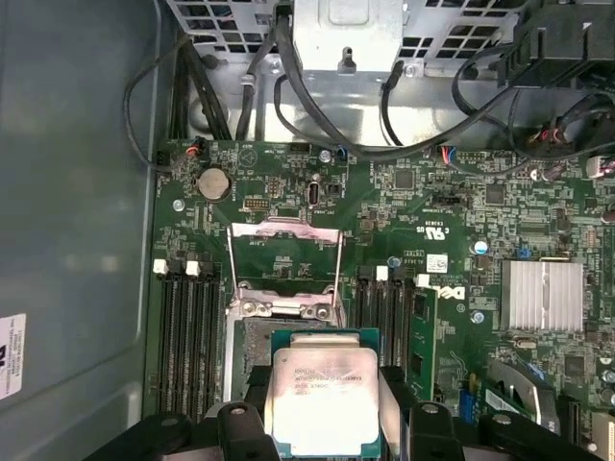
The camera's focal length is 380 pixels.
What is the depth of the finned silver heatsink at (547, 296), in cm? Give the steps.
Physical size: about 4.6 cm
Endpoints: (502, 296), (583, 296)
Size in the image = 583 - 502 = 81 px
Distance = focal length * physical size / size in the image = 380 * 4.6 / 81 = 21.6 cm
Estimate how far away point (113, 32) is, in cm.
19.8
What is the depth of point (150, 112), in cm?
24.2
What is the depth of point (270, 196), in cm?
24.8
